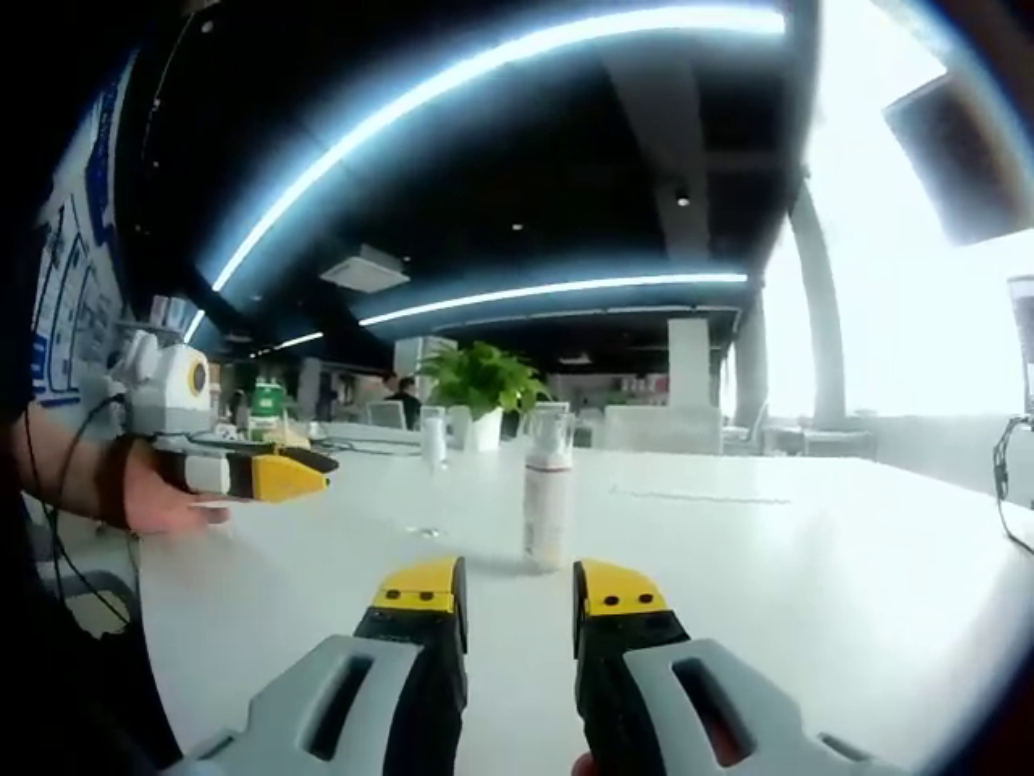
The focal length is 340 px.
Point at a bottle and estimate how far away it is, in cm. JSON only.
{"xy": [551, 429], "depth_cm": 24.3}
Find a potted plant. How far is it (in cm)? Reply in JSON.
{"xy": [482, 380], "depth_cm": 91.5}
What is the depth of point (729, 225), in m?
2.571
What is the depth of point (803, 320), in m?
2.089
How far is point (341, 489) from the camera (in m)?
0.415
